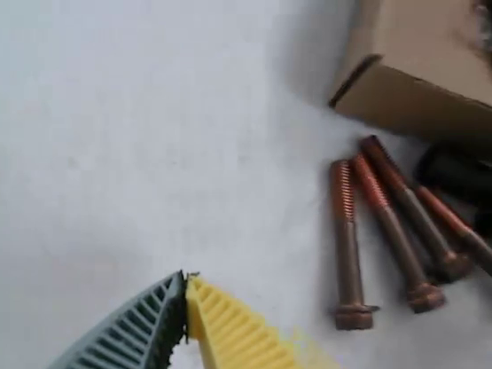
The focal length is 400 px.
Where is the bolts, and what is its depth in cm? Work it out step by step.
Pixel: (350, 244)
Edge pixels: (352, 181), (356, 329)
Size in pixels = sqrt((356 - 352)^2 + (329 - 181)^2) = 148 px
Actual size: about 6.7 cm
Distance from the camera = focal length * actual size / size in pixels = 400 * 6.7 / 148 = 18.1 cm
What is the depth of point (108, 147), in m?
0.184
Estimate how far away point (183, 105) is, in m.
0.190
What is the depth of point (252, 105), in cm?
19.2
